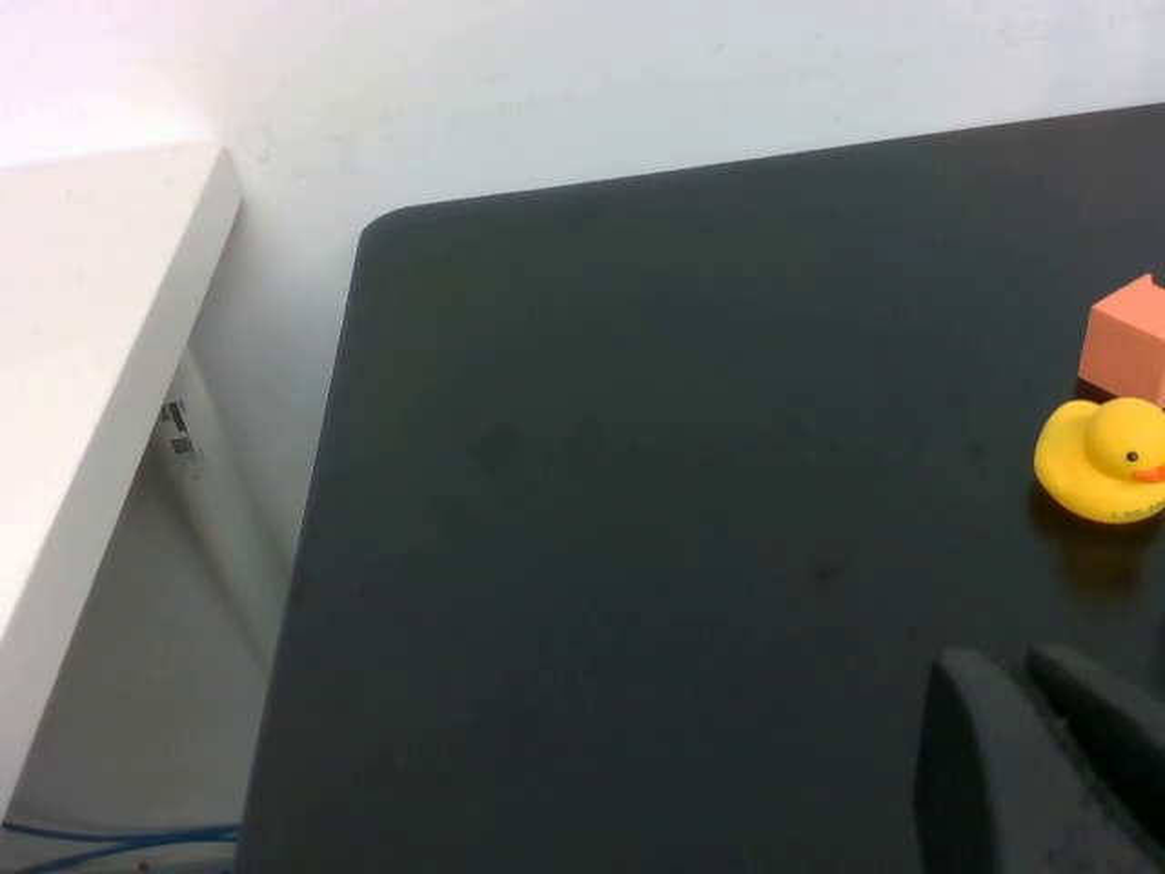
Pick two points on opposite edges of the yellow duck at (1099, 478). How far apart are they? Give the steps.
Actual size ~ 4.5 cm
Edges: (1099, 405), (1099, 521)
Size in the image = 521 - 405 = 116 px
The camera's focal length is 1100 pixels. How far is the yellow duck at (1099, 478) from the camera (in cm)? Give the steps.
Distance = focal length * actual size / size in the image = 1100 * 4.5 / 116 = 42.7 cm
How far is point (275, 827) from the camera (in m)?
0.367
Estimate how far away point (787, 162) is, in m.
0.690
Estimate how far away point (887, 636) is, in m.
0.397
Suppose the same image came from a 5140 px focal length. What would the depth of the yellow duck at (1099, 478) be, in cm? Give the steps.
Distance = focal length * actual size / size in the image = 5140 * 4.5 / 116 = 199.4 cm
